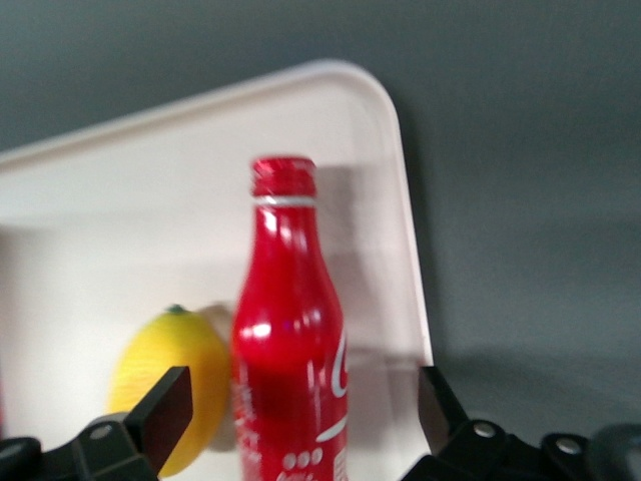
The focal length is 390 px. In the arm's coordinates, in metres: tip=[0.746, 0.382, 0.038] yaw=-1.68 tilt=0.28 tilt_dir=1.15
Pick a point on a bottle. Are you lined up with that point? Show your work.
Bottle: pixel (287, 333)
Spot straight below the gripper: (301, 372)
Error right in the image ≈ -0.006 m
Error up in the image ≈ 0.015 m
Image right, in the arm's axes = (cos(yaw), sin(yaw)) = (cos(-1.68), sin(-1.68)) = (-0.109, -0.994)
Image up, in the arm's axes = (-sin(yaw), cos(yaw)) = (0.994, -0.109)
Move = error right × image right + error up × image up = -0.006 × (-0.109, -0.994) + 0.015 × (0.994, -0.109) = (0.016, 0.004) m
Goal = tip + move = (0.746, 0.382) + (0.016, 0.004) = (0.762, 0.386) m
Distance to move = √(0.016² + 0.004²) = 0.016 m
Lined up (within 0.02 m)? 0.016 < 0.02, so yes
